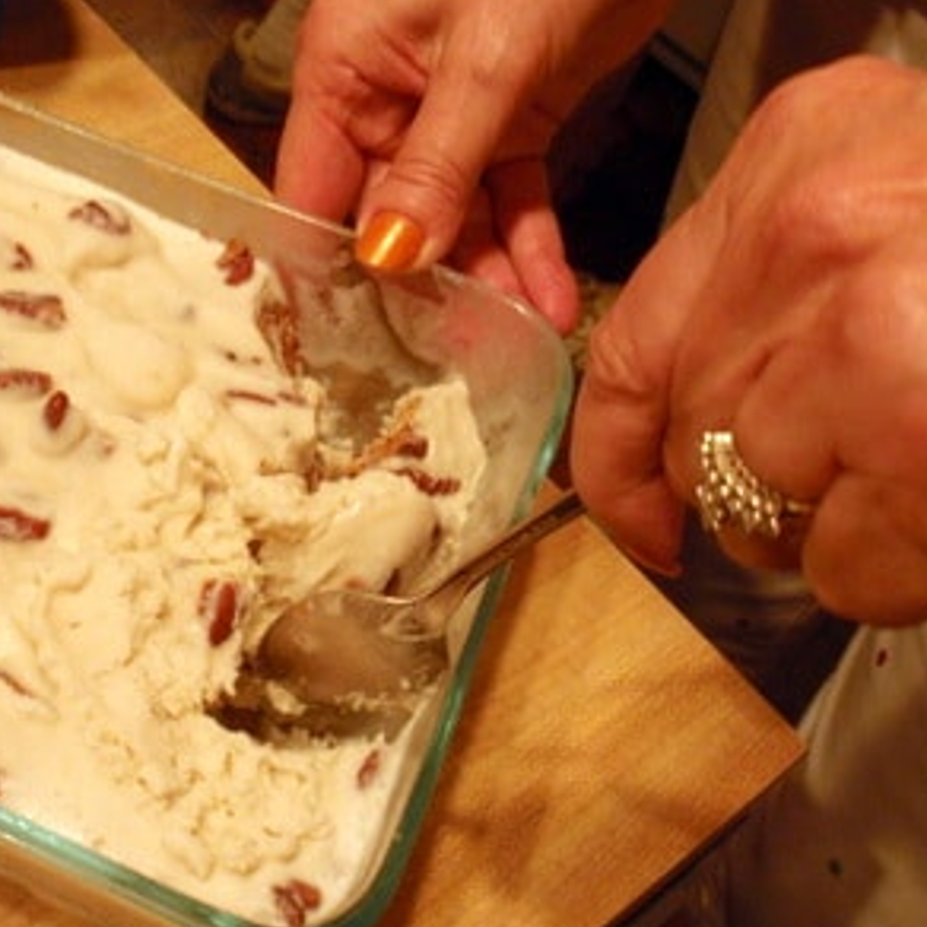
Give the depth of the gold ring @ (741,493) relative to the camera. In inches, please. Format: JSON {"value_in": 16.6}
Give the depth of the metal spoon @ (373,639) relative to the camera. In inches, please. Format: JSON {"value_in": 18.8}
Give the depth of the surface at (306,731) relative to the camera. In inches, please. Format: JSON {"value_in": 19.0}
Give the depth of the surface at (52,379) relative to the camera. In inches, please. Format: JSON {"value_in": 20.0}
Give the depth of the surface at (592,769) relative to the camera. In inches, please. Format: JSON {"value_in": 19.4}
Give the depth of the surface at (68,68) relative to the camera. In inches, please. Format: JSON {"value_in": 24.6}
